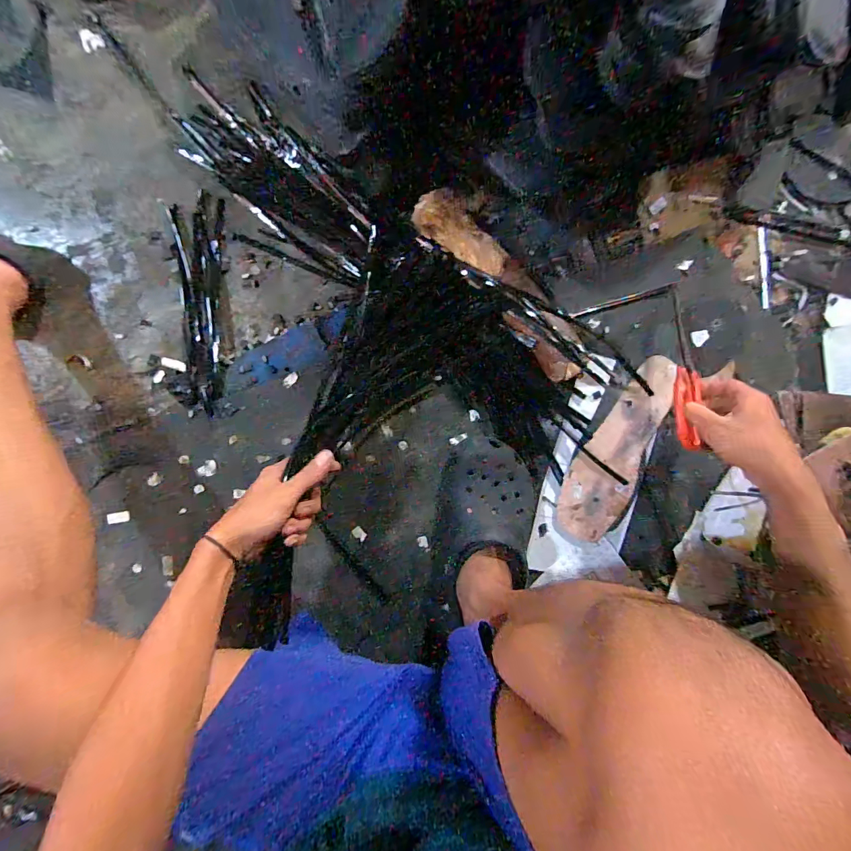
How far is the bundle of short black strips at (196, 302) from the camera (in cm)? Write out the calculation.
Endpoints: (200, 190), (197, 410)
True size ≈ 26.9 cm
Apparent size = √((200 - 197)² + (410 - 190)²) = 220 px
Focal length ≈ 410 px
Distance from the camera = focal length · true size / apparent size = 410 · 26.9 / 220 = 50.1 cm
